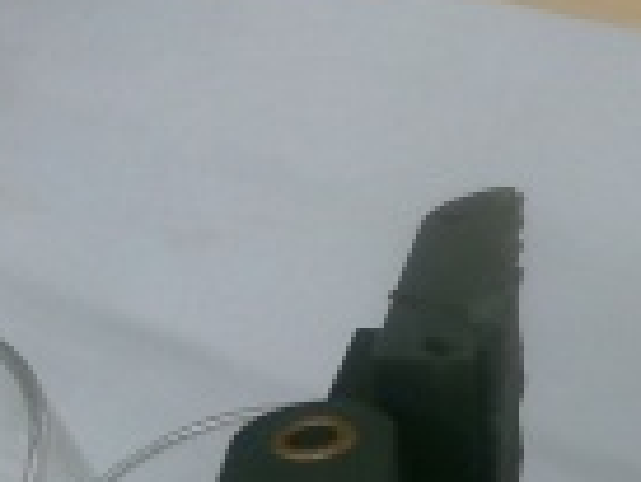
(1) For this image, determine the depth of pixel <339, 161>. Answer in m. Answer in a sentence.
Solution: Pixel <339, 161> has a depth from the camera of 0.336 metres.
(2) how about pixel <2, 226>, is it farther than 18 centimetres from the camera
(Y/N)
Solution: Y
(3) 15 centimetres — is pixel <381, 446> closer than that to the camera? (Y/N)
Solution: Y
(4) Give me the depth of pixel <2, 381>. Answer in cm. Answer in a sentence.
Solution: Seen from the camera, pixel <2, 381> lies at a depth of 19.6 centimetres.
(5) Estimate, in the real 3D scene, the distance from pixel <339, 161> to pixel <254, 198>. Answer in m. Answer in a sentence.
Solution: The vector from pixel <339, 161> to pixel <254, 198> has a length of 0.029 metres.
